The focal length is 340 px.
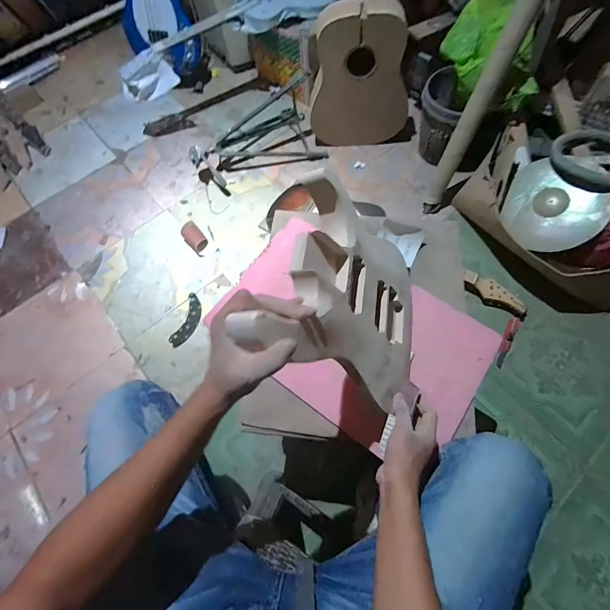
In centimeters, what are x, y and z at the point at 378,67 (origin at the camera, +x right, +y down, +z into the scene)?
(25.0, -80.6, 109.4)

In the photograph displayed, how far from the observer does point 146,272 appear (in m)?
1.266

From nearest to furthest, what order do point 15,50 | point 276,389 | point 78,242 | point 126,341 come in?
1. point 276,389
2. point 126,341
3. point 78,242
4. point 15,50

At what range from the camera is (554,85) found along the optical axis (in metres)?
1.068

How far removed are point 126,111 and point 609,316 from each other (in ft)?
6.974

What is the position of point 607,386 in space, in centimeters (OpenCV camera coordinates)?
(92.9, 24.6, 103.9)

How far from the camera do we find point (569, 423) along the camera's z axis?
98.5 cm

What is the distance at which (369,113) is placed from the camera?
1.271 metres

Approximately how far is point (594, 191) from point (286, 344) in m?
1.071

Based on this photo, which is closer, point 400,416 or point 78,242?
point 400,416

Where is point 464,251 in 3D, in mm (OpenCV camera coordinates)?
(575, -194, 1195)

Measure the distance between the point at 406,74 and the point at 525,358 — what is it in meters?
1.237

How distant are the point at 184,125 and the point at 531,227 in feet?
4.748

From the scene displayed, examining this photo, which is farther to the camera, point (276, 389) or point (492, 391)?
point (492, 391)

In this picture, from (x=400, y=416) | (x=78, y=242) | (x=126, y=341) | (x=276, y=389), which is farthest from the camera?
(x=78, y=242)

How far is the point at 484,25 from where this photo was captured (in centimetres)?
96.9

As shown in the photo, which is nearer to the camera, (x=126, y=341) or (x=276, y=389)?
(x=276, y=389)

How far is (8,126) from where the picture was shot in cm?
146.5

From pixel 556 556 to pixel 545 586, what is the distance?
0.074m

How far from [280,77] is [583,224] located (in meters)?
1.274

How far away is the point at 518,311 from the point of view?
3.510 feet

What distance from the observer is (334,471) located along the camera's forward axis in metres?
0.976

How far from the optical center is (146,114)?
5.095 ft
